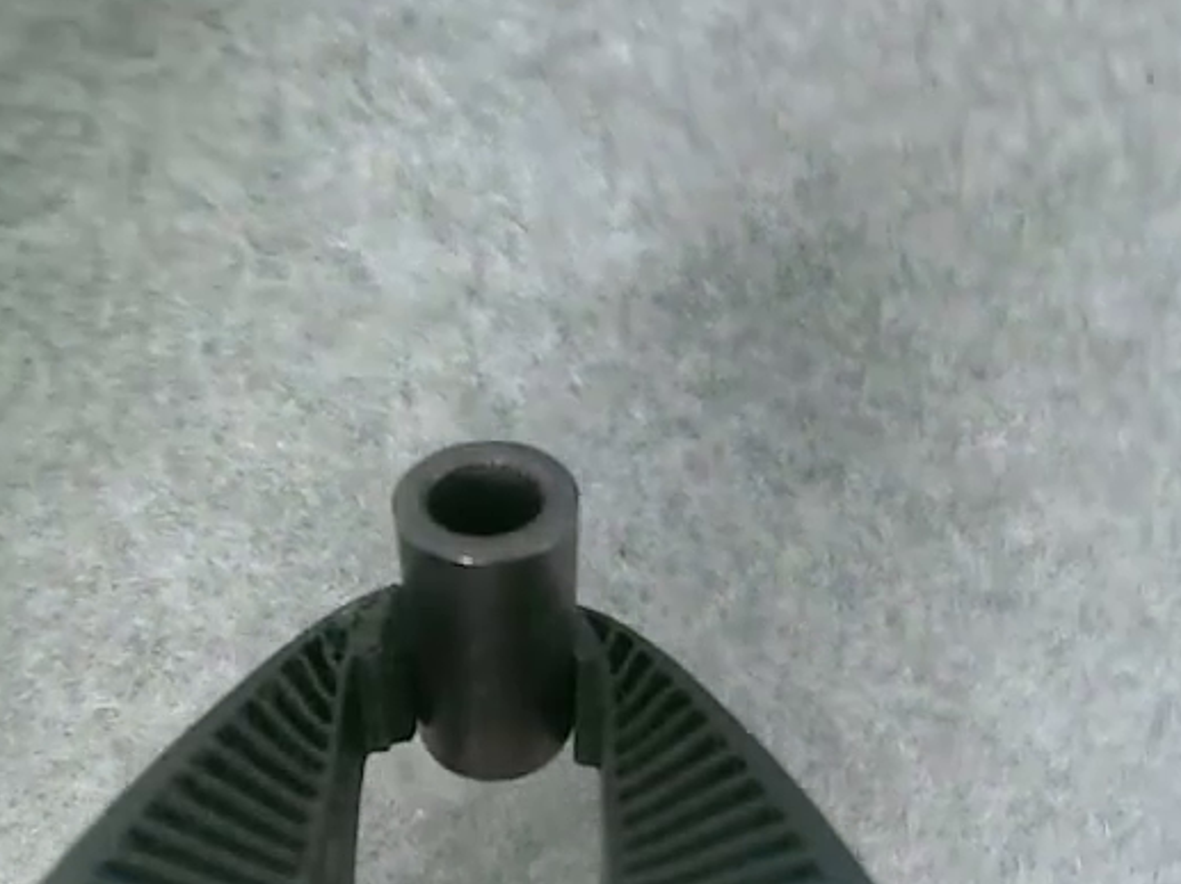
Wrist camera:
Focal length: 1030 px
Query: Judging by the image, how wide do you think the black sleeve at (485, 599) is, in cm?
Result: 2.0 centimetres
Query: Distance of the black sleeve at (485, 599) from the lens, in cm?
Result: 11.3 centimetres
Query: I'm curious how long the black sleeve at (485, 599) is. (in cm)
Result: 4.3 centimetres
